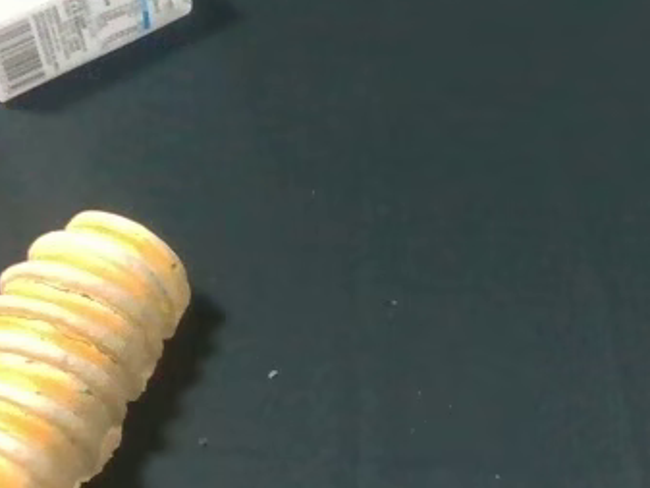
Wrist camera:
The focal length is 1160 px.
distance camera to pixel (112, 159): 18.9 in
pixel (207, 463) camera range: 15.0 in
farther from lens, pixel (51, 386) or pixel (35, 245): pixel (35, 245)
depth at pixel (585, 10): 21.4 in
